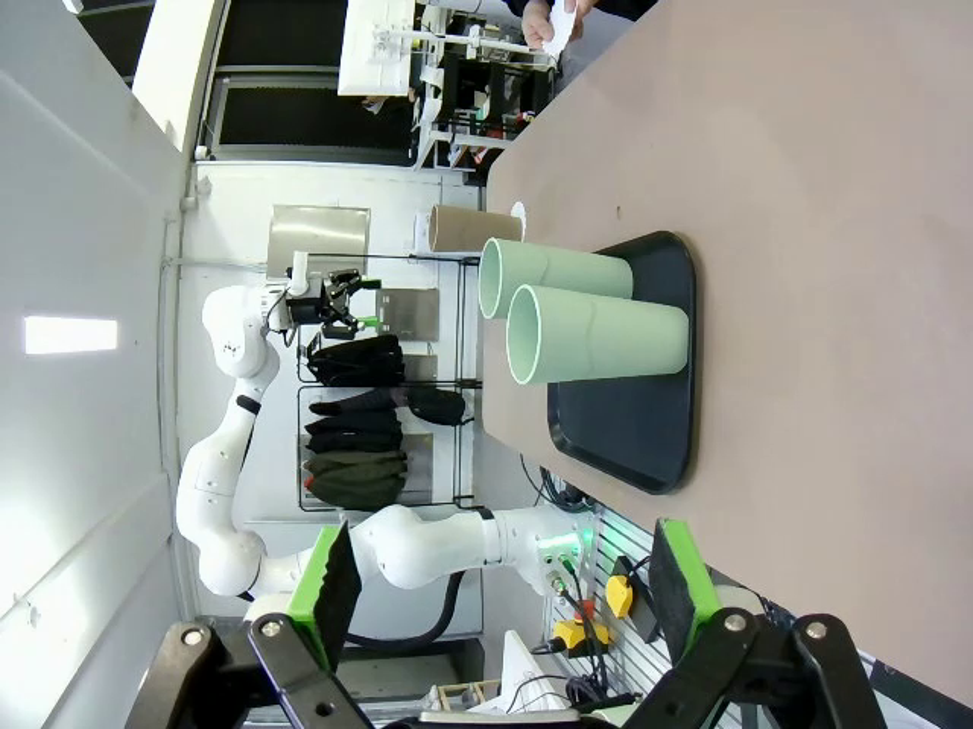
At full length, the mint cup at pixel (566, 334) measures close to 170 mm.
From the image, the width of the mint cup at pixel (566, 334) is estimated at 71 mm.
Out of the black tray at pixel (627, 426) and the mint cup at pixel (566, 334), the one further from the camera is the black tray.
